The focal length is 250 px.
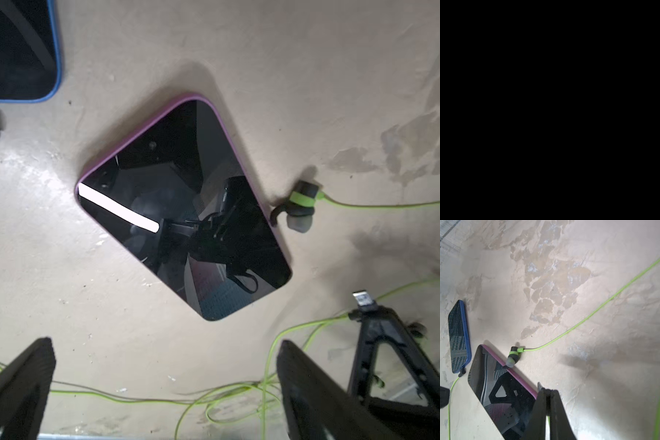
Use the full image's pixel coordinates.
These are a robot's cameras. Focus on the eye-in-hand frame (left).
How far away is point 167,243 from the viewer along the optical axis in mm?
137

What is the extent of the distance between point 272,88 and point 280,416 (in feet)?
1.44

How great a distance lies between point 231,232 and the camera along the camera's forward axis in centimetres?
14.7

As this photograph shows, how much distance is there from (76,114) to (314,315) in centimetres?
23.6

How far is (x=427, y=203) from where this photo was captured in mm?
193

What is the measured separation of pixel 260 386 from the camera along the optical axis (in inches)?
12.06

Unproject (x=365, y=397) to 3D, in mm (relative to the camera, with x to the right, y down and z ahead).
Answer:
(87, 103, 178)

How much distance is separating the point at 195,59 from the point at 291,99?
4.8 centimetres

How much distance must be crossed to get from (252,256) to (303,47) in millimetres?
106

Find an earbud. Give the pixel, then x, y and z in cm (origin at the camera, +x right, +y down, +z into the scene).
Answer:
(301, 205), at (4.3, -0.8, 15.0)

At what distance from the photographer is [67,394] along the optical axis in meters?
0.20

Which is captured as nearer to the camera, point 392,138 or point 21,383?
point 21,383

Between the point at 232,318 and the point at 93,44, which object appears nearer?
the point at 93,44

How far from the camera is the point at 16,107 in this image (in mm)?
79

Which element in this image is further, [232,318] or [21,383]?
[232,318]

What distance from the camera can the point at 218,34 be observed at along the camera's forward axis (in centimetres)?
9.3

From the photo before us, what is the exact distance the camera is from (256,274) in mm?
177

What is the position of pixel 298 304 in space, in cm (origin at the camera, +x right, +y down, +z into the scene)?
(6.2, 6.5, 22.2)

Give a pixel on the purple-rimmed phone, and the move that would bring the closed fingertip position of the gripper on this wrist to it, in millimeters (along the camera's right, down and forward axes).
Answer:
(183, 205), offset (0, -55, 31)
